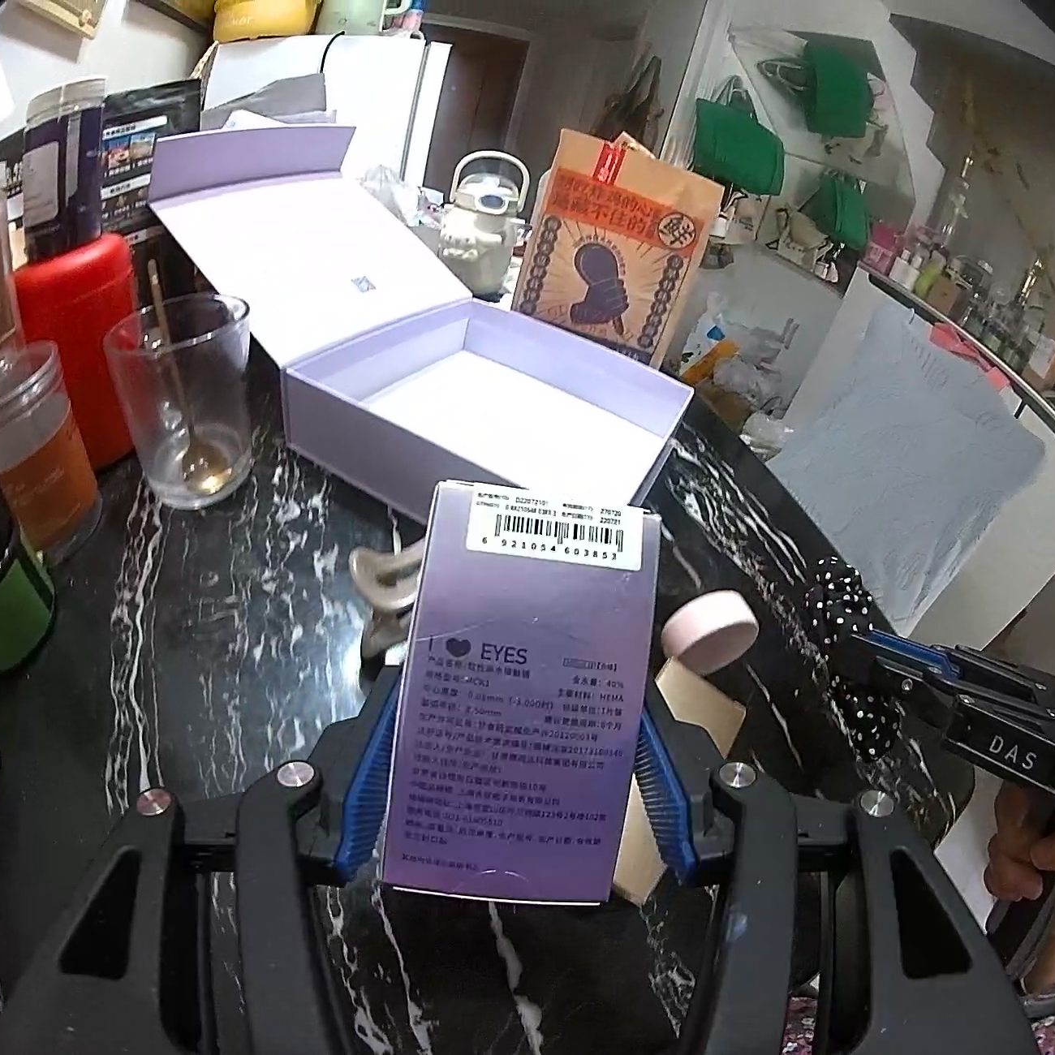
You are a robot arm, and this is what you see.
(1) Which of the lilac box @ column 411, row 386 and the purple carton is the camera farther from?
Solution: For the lilac box @ column 411, row 386 versus the purple carton, the deeper object is the lilac box.
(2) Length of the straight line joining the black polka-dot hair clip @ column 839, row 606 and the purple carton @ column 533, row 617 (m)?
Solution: The direct distance between the black polka-dot hair clip @ column 839, row 606 and the purple carton @ column 533, row 617 works out to 0.171 m.
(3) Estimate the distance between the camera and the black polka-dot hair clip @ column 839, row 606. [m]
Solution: The depth of the black polka-dot hair clip @ column 839, row 606 is 0.189 m.
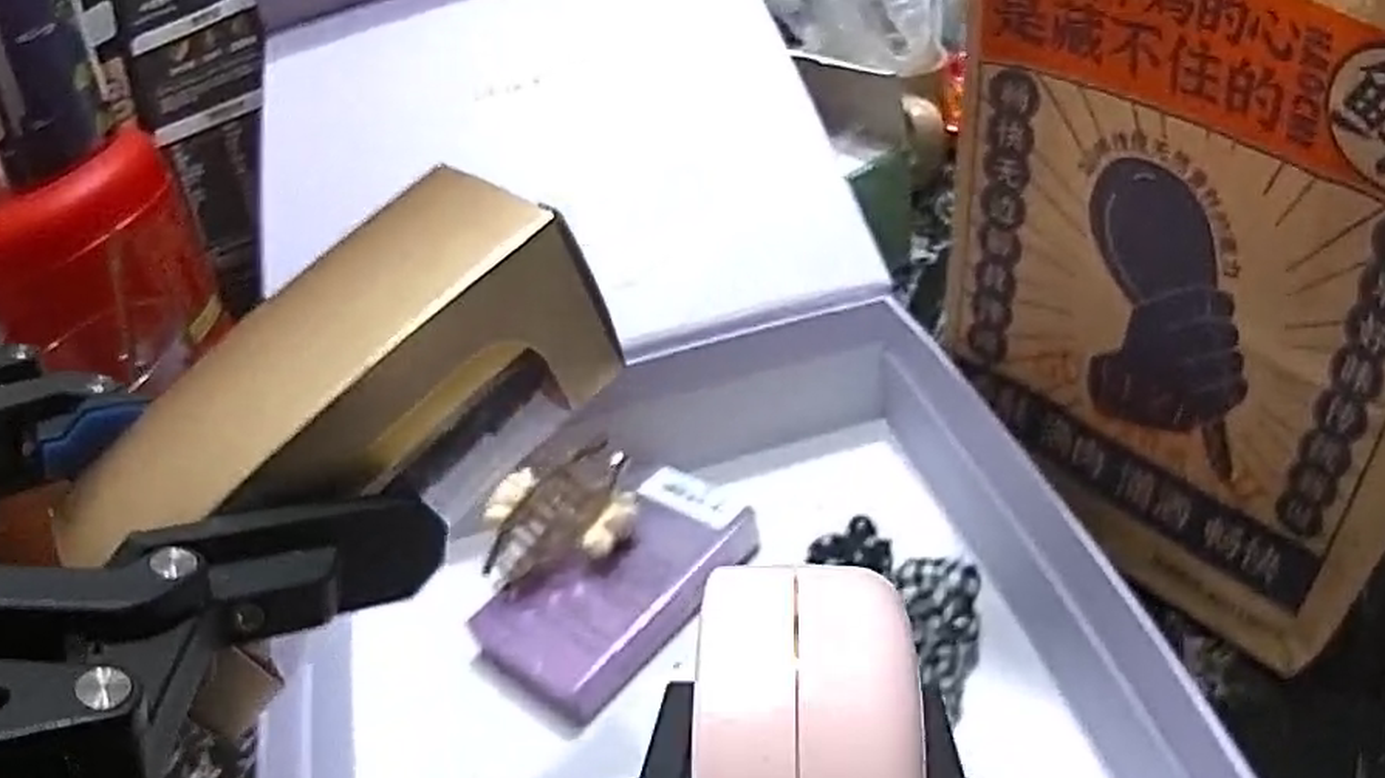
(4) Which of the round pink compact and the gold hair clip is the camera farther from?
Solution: For the round pink compact versus the gold hair clip, the deeper object is the gold hair clip.
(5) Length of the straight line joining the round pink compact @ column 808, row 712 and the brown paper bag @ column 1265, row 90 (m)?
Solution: The direct distance between the round pink compact @ column 808, row 712 and the brown paper bag @ column 1265, row 90 works out to 0.184 m.
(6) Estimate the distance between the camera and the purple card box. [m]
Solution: The depth of the purple card box is 0.282 m.
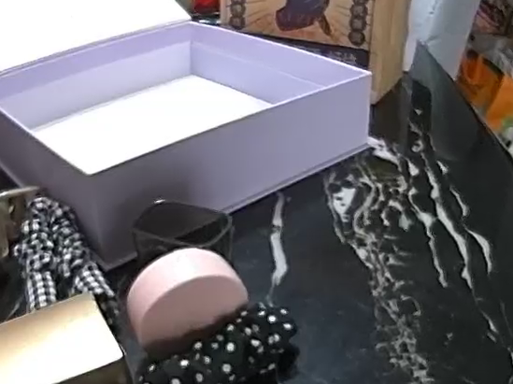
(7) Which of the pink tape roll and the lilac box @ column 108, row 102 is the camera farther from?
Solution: For the pink tape roll versus the lilac box @ column 108, row 102, the deeper object is the lilac box.
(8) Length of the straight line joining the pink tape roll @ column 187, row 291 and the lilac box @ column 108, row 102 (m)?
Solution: The direct distance between the pink tape roll @ column 187, row 291 and the lilac box @ column 108, row 102 works out to 0.331 m.
